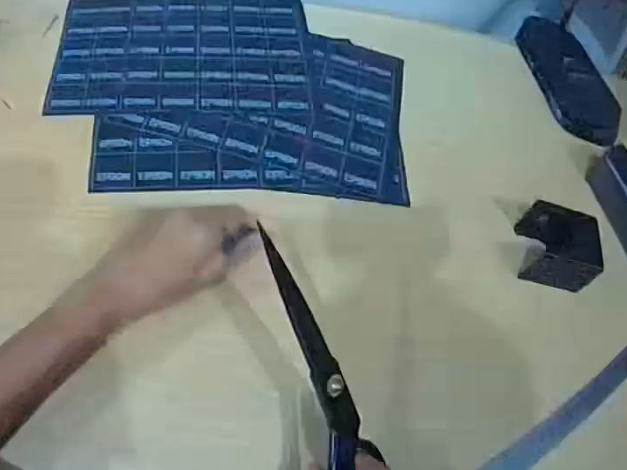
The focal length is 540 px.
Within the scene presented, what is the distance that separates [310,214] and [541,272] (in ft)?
0.81

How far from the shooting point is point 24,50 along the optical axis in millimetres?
541

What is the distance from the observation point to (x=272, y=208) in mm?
485

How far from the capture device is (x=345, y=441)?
35.9cm

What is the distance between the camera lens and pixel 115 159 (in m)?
0.49

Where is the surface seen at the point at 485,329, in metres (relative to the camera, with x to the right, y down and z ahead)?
(0.169, 0.082, 0.489)

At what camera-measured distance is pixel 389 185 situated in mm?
525

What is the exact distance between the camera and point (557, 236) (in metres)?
0.52

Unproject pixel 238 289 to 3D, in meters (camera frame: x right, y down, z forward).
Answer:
(-0.063, 0.045, 0.449)

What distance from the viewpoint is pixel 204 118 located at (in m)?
0.53

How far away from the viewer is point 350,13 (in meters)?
0.74

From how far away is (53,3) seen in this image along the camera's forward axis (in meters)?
0.60

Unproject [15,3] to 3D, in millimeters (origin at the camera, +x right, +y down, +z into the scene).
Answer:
(-367, -318, 591)
